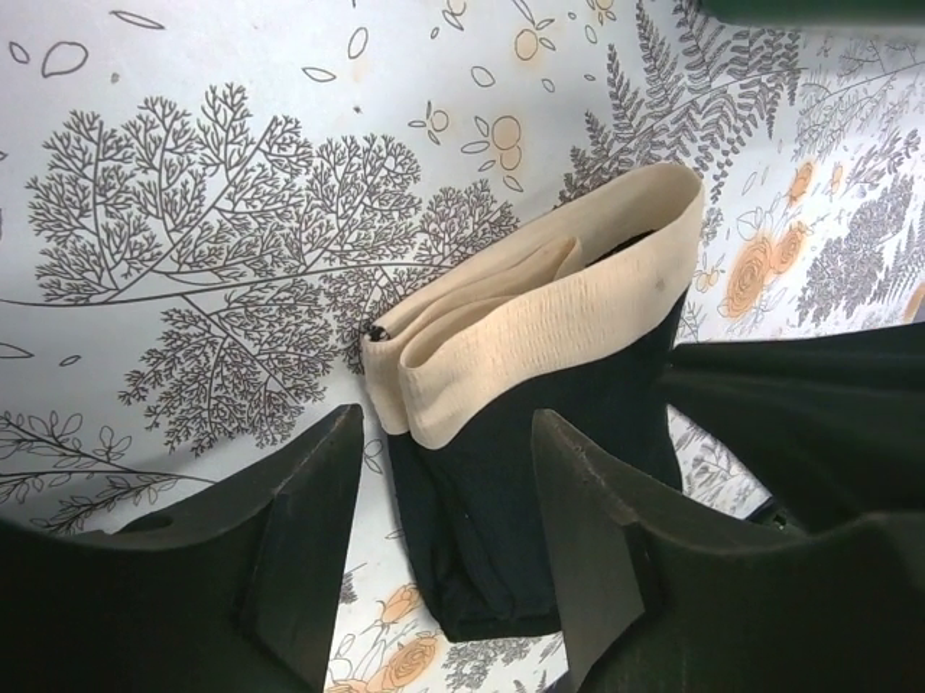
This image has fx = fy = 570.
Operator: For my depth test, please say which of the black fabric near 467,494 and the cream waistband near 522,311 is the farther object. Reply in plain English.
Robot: Measured from the camera, the farther of the black fabric near 467,494 and the cream waistband near 522,311 is the black fabric.
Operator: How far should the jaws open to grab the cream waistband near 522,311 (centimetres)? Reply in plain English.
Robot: The width across the cream waistband near 522,311 works out to 4.5 centimetres.
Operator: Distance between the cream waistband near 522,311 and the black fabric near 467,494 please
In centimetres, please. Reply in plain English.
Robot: From the cream waistband near 522,311 to the black fabric near 467,494 it is 6.7 centimetres.
